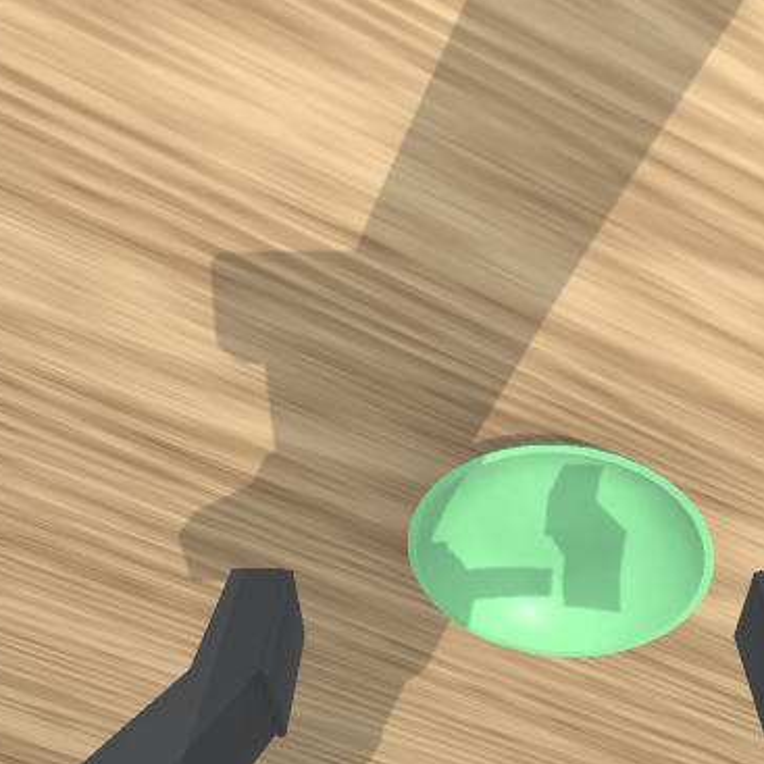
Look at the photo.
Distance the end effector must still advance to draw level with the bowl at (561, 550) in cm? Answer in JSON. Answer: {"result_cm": 10.8}
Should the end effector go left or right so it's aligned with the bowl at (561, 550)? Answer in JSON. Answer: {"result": "right"}
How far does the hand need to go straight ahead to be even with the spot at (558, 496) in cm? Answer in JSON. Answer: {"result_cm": 10.8}
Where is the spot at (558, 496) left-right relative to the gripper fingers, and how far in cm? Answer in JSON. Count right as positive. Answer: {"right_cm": 2.1}
